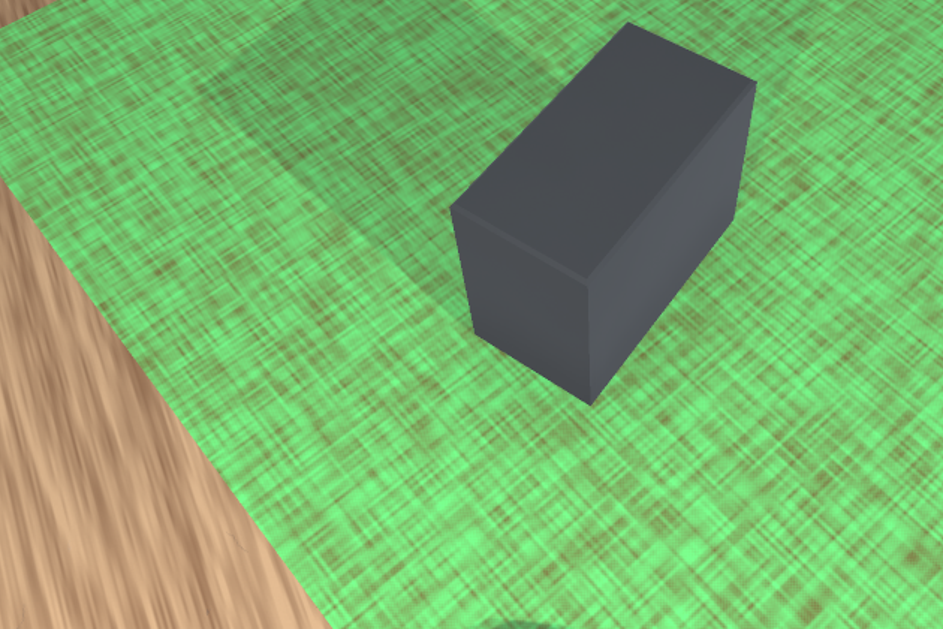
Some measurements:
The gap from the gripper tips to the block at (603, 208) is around 9.3 in.
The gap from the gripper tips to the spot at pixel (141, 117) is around 16.2 in.
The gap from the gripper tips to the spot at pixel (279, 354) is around 12.4 in.
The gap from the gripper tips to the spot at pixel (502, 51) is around 15.6 in.
